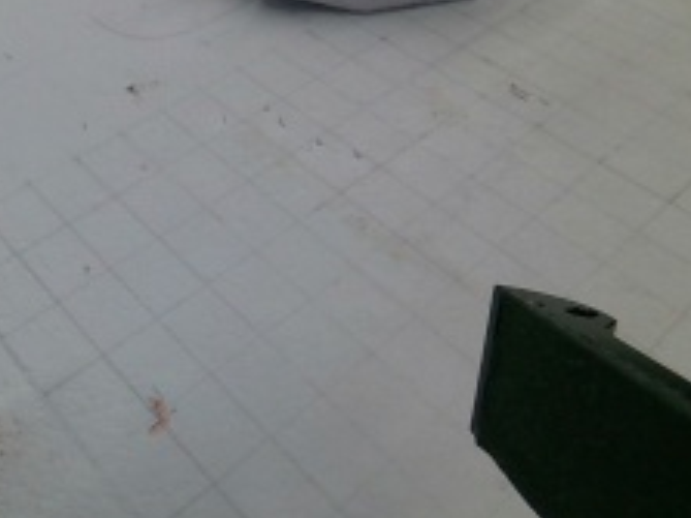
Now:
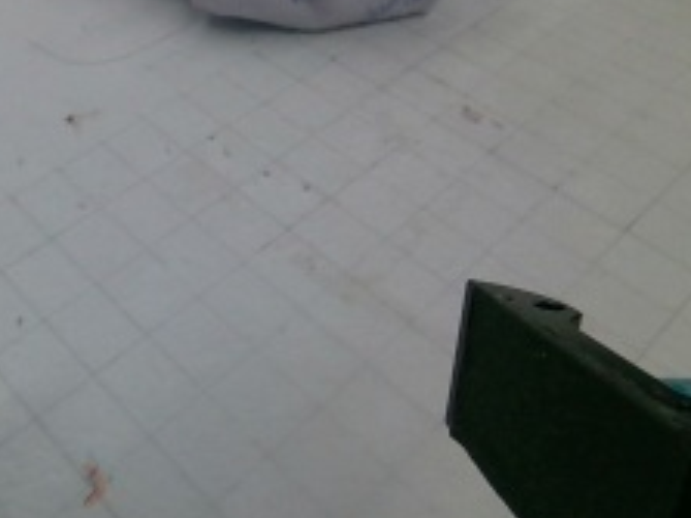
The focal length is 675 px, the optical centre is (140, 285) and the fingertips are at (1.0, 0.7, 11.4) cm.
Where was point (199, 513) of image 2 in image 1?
[258, 442]
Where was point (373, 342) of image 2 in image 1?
[422, 296]
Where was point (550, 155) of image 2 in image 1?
[596, 130]
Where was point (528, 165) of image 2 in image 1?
[574, 140]
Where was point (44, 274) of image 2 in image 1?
[109, 227]
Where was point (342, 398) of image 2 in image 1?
[392, 345]
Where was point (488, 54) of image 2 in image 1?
[536, 36]
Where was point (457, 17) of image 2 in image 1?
[505, 1]
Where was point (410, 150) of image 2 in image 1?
[458, 123]
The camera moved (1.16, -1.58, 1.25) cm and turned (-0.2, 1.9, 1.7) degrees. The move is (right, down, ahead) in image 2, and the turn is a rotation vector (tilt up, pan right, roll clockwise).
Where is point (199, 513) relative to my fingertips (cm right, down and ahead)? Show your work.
Same point in image 1: (258, 442)
Lens distortion: small
With the camera's turn undone = (258, 442) rotated by (0.2, -1.9, -1.7) degrees = (240, 435)
Disparity in y = 435 - 513 = -78 px
Pixels from centre = 435 - 285 = 150 px
Depth = (focal length · move down - pixels from centre · move ahead) / disparity = (675 · (-1.58) - 150 · 1.25) / (-78) = (-1066.5 - 187.5) / (-78) = -1254 / (-78) = 16.1 cm
Right of the camera = (x - centre x) · depth / focal length = (199 - 140) · 16.1 / 675 = 1.4 cm
Down from the camera = (y - centre y) · depth / focal length = (513 - 285) · 16.1 / 675 = 5.4 cm
Offset = (right, down, depth) - fingertips = (1.4, 5.4, 16.1) - (1.0, 0.7, 11.4) = (0.4, 4.7, 4.7) cm
Between the fingers? no
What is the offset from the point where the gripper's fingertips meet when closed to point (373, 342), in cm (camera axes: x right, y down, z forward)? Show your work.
Same point in image 1: (422, 296)
Lens distortion: small
With the camera's turn undone = (422, 296) rotated by (0.2, -1.9, -1.7) degrees = (396, 286)
Disparity in y = 286 - 342 = -56 px
Pixels from centre = 286 - 285 = 1 px
Depth = (focal length · move down - pixels from centre · move ahead) / disparity = (675 · (-1.58) - 1 · 1.25) / (-56) = (-1066.5 - 1.25) / (-56) = -1067.75 / (-56) = 19.1 cm
Right of the camera = (x - centre x) · depth / focal length = (373 - 140) · 19.1 / 675 = 6.6 cm
Down from the camera = (y - centre y) · depth / focal length = (342 - 285) · 19.1 / 675 = 1.6 cm
Offset = (right, down, depth) - fingertips = (6.6, 1.6, 19.1) - (1.0, 0.7, 11.4) = (5.6, 0.9, 7.7) cm
Between the fingers? no
